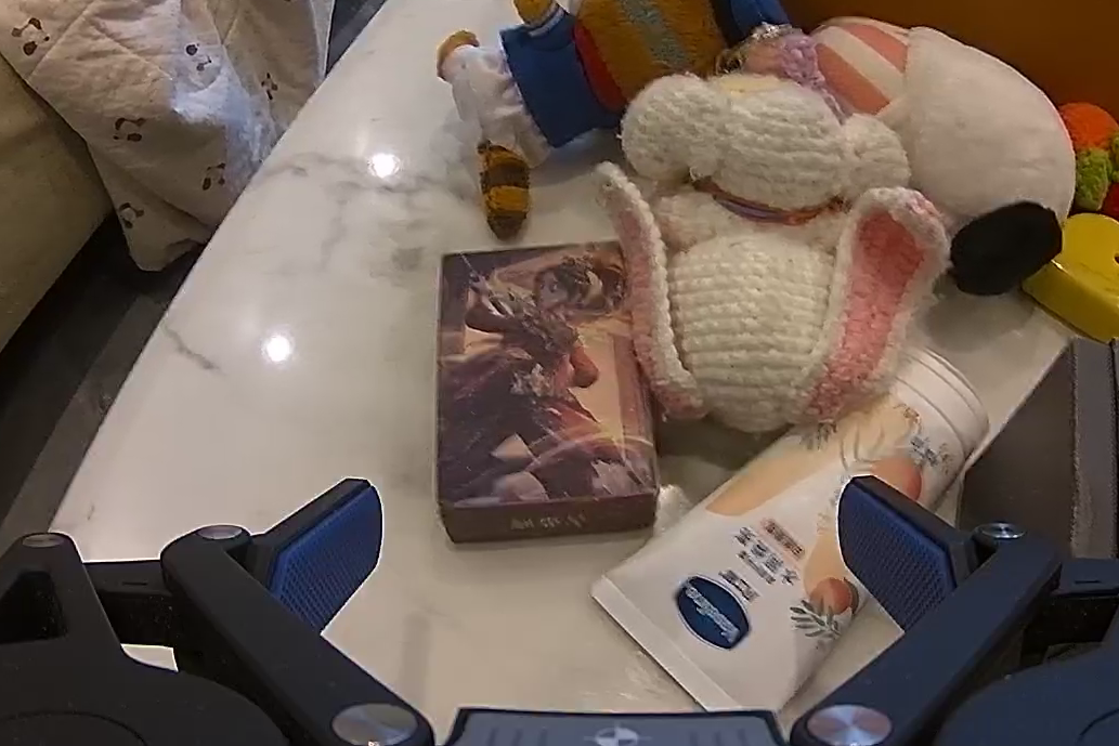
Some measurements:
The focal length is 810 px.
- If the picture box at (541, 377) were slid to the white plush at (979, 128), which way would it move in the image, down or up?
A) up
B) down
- A)
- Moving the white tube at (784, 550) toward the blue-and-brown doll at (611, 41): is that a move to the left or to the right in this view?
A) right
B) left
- B)
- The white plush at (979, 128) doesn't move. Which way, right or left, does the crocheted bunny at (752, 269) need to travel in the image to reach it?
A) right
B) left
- A)
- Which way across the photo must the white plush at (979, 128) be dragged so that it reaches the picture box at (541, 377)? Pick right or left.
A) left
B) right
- A)
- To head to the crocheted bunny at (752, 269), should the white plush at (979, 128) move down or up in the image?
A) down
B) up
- A)
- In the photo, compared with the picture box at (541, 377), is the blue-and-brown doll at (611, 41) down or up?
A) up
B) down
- A)
